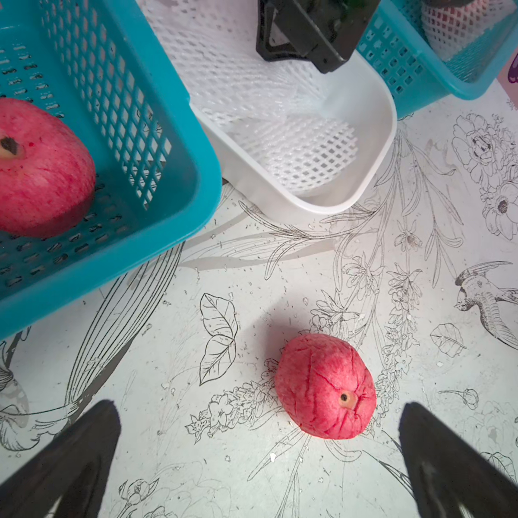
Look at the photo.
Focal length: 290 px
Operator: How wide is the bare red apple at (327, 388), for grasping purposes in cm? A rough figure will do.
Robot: roughly 7 centimeters
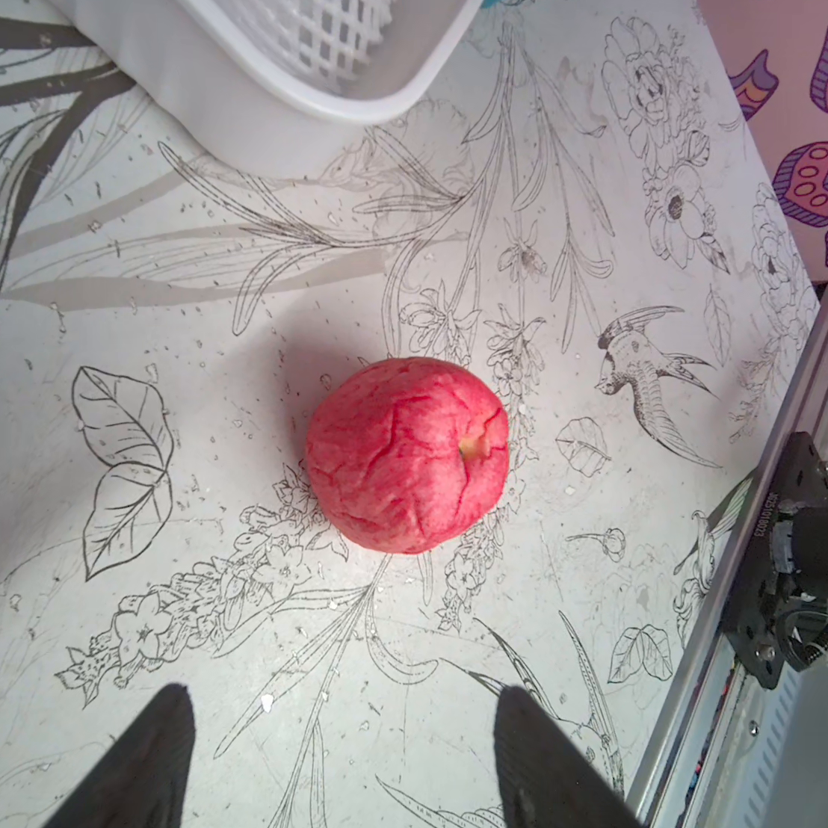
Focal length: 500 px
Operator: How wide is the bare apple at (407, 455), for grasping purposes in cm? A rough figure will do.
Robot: roughly 7 centimeters
